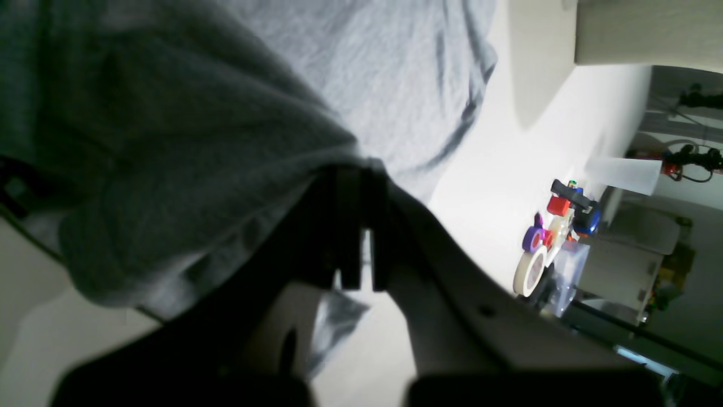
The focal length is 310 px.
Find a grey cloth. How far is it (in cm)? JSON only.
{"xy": [184, 102], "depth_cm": 11.8}
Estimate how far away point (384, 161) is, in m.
0.28
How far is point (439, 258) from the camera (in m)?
0.07
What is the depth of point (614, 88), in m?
0.85
